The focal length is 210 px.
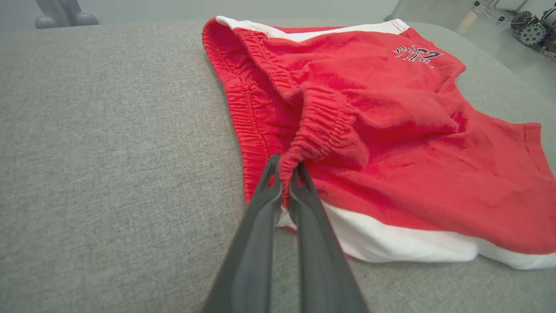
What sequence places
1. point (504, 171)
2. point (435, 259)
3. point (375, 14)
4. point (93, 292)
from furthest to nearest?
1. point (375, 14)
2. point (504, 171)
3. point (435, 259)
4. point (93, 292)

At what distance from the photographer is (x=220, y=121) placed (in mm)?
143

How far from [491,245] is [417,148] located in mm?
76

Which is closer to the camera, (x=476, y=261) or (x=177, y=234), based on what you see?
(x=177, y=234)

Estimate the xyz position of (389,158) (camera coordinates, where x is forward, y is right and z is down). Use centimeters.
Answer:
(14.7, 7.8, 0.6)

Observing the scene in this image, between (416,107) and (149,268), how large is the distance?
171mm

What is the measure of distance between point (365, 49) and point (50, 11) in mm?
553

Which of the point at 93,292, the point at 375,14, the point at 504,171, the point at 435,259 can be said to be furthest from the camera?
the point at 375,14

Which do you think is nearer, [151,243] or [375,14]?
[151,243]

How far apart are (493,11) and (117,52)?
11.774ft

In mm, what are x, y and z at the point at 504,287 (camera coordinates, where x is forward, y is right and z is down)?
(128, 149, 91)

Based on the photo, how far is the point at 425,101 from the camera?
0.142 metres

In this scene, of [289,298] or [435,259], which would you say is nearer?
[289,298]

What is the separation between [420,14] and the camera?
1783 millimetres

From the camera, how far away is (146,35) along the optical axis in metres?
0.195

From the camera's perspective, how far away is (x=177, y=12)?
18.39 inches

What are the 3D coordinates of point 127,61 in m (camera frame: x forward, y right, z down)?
(0.164, -0.119, -0.070)

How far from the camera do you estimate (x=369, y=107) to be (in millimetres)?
132

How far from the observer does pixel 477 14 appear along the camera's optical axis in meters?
2.113

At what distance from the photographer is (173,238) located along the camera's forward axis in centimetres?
9.8

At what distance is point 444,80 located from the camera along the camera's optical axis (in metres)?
0.233

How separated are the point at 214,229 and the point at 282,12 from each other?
62.2 cm

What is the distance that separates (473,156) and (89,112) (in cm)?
28.0
